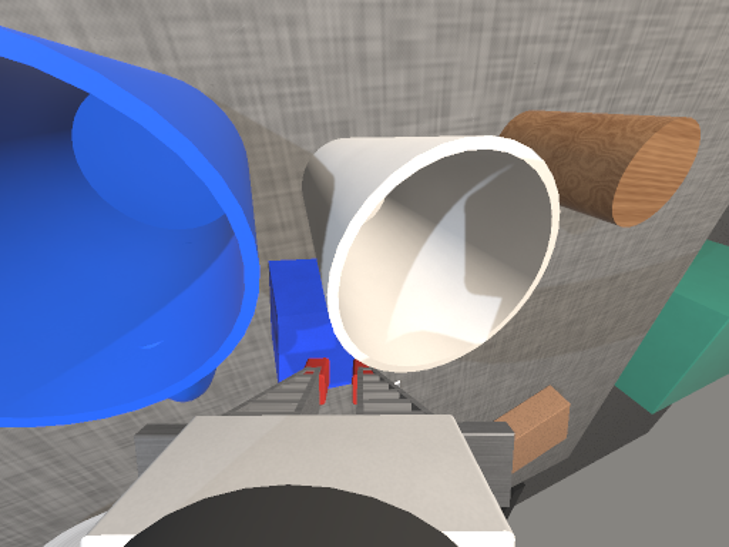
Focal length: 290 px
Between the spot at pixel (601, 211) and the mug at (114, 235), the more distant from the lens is the spot at pixel (601, 211).
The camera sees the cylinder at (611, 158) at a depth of 13.6 cm.
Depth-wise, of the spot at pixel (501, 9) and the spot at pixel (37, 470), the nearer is the spot at pixel (501, 9).
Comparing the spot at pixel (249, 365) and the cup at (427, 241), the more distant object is the spot at pixel (249, 365).
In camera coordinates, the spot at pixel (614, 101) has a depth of 21.5 cm.
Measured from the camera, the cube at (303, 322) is 14.3 cm away.
